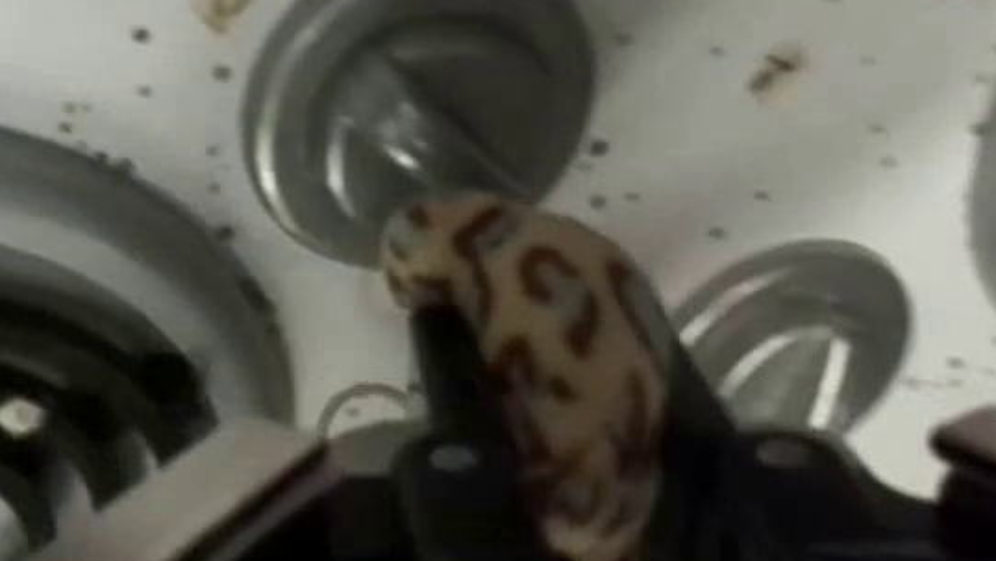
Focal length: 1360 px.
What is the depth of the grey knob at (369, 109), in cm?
19.9
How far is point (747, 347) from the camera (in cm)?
24.1
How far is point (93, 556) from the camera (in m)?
0.111
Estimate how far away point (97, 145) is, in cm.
19.6
